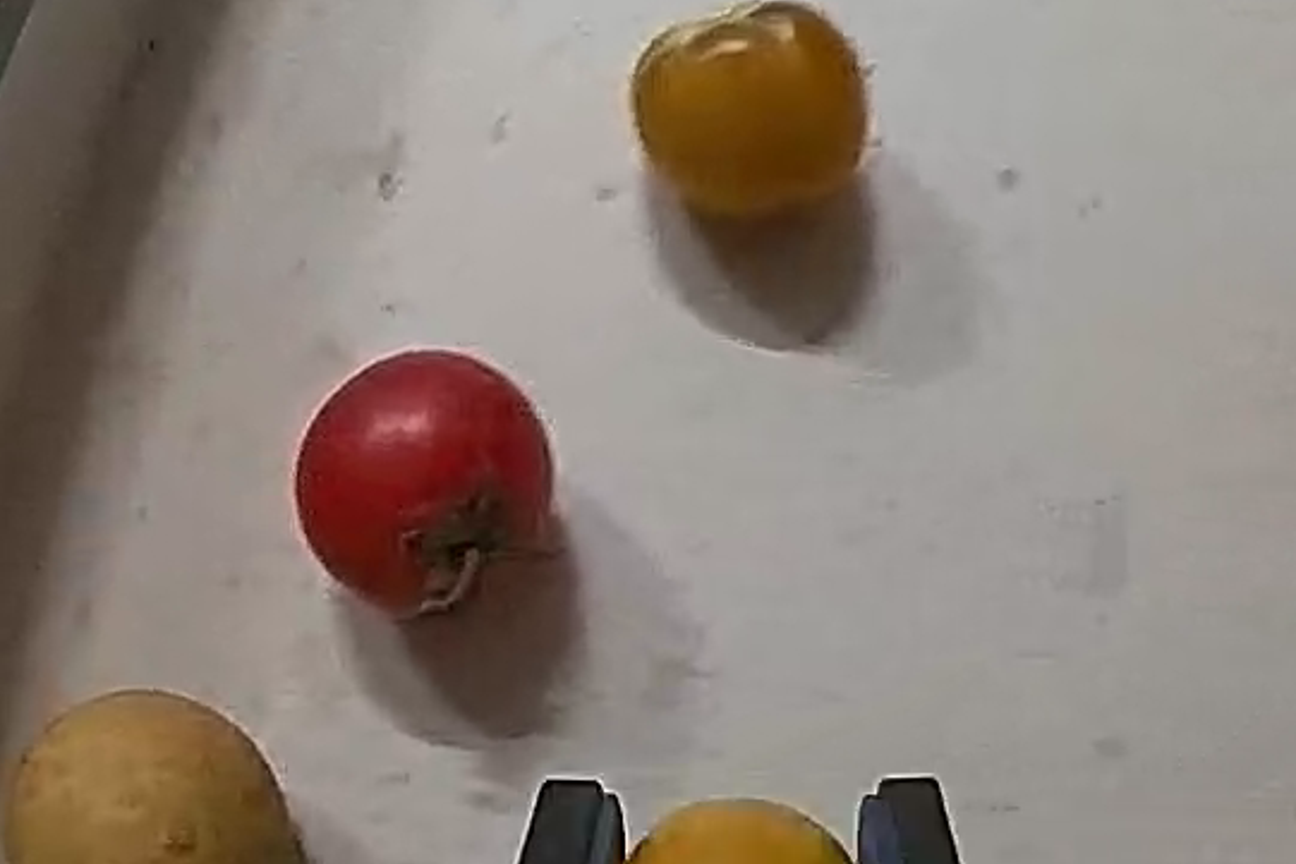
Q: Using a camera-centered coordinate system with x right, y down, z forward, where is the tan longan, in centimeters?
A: (-4.7, 3.1, 10.7)
